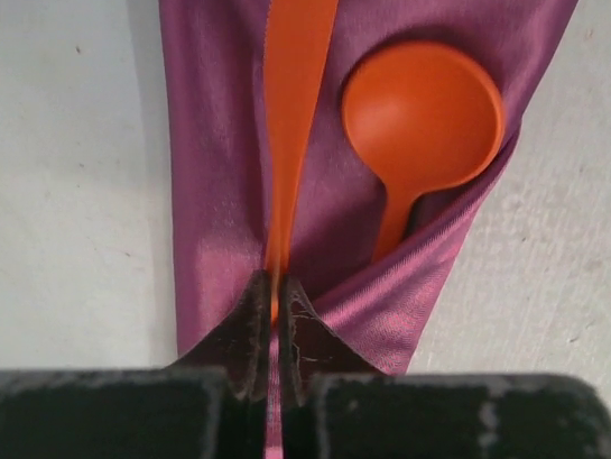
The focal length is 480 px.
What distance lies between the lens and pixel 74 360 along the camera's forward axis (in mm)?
202

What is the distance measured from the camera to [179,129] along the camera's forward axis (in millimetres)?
147

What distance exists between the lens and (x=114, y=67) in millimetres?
141

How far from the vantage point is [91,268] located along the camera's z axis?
0.585 ft

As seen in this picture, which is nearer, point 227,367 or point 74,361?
point 227,367

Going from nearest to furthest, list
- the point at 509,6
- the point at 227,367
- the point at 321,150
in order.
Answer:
the point at 227,367 < the point at 509,6 < the point at 321,150

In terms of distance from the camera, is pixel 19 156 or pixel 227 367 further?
pixel 19 156

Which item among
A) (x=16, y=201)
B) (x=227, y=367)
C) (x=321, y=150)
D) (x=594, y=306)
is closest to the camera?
(x=227, y=367)

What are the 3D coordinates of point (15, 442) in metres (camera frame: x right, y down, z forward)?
(-0.019, 0.014, 0.030)

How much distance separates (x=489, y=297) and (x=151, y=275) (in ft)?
0.422

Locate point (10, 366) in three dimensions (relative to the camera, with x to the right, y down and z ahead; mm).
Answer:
(-130, 60, 205)

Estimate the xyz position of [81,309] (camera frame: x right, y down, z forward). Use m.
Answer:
(-0.090, 0.032, 0.189)

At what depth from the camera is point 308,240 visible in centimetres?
15.9

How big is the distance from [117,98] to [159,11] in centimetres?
3.1

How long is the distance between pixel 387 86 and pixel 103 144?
0.092m

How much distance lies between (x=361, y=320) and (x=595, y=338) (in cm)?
10.3

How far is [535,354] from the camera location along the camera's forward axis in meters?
0.201

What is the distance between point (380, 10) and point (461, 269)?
3.95 inches

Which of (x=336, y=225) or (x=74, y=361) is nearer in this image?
(x=336, y=225)

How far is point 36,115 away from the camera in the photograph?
0.486 ft

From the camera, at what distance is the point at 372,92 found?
125 mm

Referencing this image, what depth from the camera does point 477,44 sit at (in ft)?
0.389

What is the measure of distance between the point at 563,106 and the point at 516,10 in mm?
46
